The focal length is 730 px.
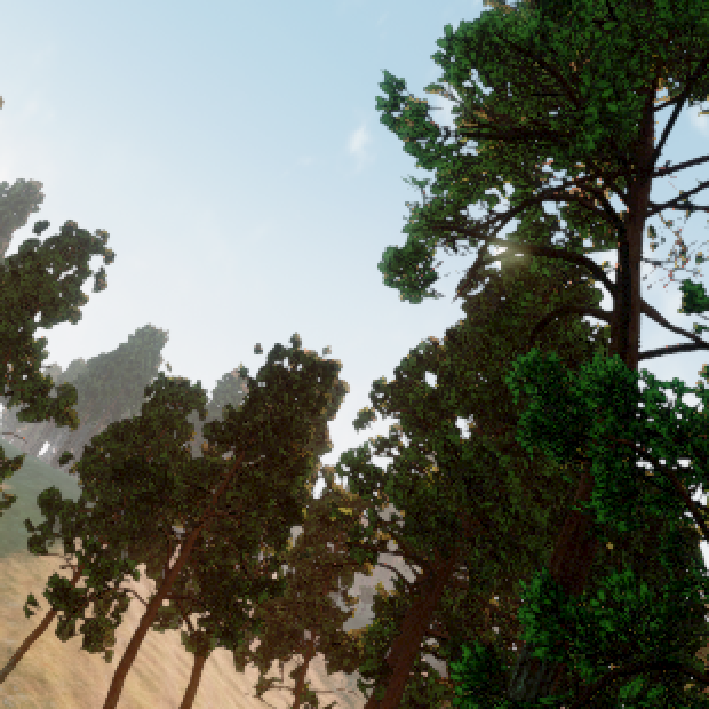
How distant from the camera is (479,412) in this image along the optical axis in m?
36.1

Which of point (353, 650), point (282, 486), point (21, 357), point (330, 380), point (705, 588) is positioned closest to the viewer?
point (705, 588)

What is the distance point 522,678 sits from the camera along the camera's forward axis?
66.6ft

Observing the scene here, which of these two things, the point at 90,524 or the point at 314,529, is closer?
the point at 90,524

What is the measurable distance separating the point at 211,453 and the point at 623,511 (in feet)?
102

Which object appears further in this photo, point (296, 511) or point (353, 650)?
point (353, 650)

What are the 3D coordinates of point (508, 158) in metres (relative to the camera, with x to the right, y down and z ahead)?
(5.46, -7.08, 25.93)

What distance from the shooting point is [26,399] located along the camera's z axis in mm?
46820

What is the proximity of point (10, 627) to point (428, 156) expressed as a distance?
55855 mm

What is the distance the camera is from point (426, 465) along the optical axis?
37.1m

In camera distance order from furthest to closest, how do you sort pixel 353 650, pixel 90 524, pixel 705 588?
pixel 353 650, pixel 90 524, pixel 705 588

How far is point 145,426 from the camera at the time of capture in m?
44.4

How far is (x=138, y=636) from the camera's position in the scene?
29314 mm

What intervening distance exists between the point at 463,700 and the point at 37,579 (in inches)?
2652

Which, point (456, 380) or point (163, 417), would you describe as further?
point (163, 417)

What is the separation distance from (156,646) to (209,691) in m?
6.75

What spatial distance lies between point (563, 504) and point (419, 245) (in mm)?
13452

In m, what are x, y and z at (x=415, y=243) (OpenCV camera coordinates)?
(2.29, -4.44, 28.46)

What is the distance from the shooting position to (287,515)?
105ft

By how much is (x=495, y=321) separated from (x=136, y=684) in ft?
167

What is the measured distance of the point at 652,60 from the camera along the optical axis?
28.9 m

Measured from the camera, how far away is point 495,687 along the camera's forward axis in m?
15.3

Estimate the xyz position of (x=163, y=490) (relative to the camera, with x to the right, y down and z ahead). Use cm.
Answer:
(-801, 549, 3077)
